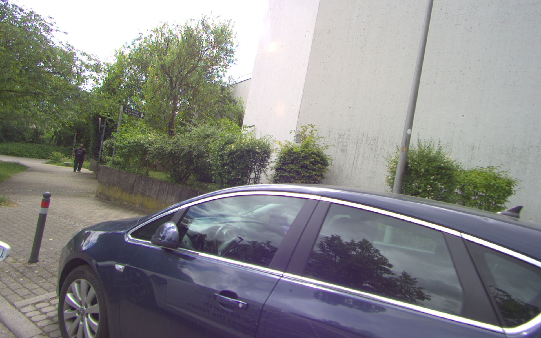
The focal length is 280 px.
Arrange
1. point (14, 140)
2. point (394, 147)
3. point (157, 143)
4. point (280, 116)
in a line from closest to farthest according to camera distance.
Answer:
point (394, 147), point (280, 116), point (157, 143), point (14, 140)

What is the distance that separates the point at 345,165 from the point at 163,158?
4.88 m

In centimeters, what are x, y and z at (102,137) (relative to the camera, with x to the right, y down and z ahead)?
(-943, -209, 1549)

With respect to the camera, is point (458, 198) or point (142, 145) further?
point (142, 145)

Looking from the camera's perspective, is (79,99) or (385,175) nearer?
(385,175)

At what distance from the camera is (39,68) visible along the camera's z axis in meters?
9.87

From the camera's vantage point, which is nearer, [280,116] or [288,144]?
[288,144]

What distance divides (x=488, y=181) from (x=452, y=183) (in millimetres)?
614

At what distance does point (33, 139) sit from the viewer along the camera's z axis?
28932 millimetres

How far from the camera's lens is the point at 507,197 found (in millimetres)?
4490

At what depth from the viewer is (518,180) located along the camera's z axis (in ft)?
16.8

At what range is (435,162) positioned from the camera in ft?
14.8

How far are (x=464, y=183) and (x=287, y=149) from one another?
10.8 feet

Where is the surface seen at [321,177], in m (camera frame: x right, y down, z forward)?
(1.05, 0.02, 5.93)

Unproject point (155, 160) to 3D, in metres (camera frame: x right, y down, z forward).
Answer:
(-3.31, -0.45, 7.88)

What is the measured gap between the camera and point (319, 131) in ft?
22.4

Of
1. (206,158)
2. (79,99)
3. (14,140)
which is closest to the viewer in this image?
(206,158)

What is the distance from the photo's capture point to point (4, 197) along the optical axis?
6572mm

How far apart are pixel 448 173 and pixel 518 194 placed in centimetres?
132

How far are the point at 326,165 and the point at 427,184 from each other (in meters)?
2.11

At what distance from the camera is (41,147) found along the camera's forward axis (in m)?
27.9

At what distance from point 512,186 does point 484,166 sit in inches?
38.0

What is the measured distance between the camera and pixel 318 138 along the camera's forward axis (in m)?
6.81
